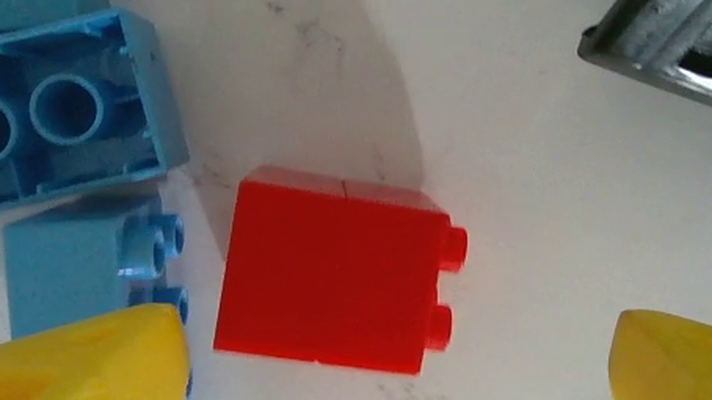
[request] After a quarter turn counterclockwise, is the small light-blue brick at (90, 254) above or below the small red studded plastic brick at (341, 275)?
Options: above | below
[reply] below
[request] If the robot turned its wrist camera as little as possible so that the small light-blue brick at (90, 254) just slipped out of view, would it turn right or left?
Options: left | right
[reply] right
